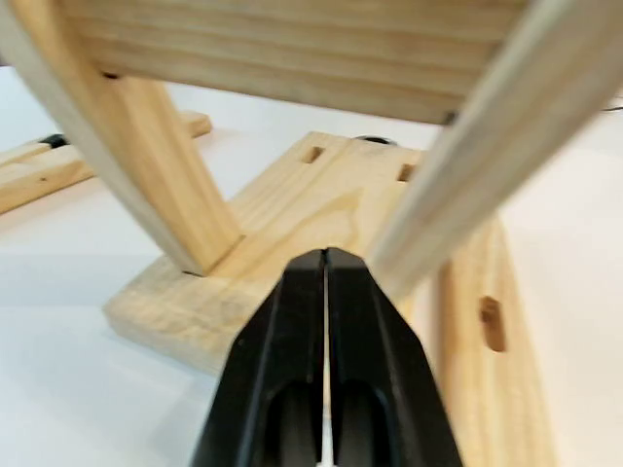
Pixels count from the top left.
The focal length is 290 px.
does the surface at (138, 92) sit closer to the lens than the surface at (409, 332) does Answer: No
Is it more than 9 centimetres from the camera to the surface at (451, 275)? Answer: Yes
How far back from the lens is the surface at (317, 36), in cm? Leave out the unit. Answer: 7.9
Estimate the real-world distance between the surface at (451, 275) and the surface at (317, 36). (in cm) Leave out the unit. Answer: 14.7
Check if the surface at (518, 411) is closer to camera than the surface at (297, 65). Answer: No
Depth of the surface at (153, 201) from the viewer, in cm? Leave out the unit. Answer: 13.1
